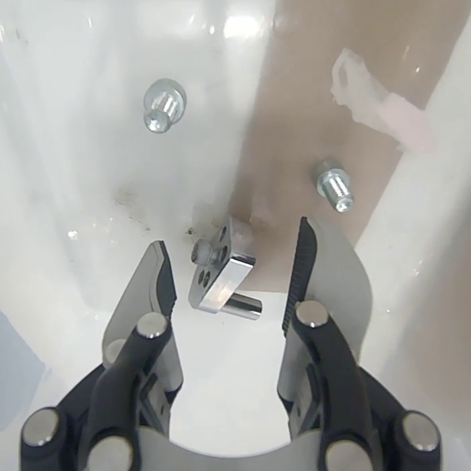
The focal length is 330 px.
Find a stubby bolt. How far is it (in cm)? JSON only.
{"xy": [333, 180], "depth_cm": 12.2}
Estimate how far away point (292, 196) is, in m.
0.129
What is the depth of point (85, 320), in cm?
16.8
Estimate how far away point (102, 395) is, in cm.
7.0
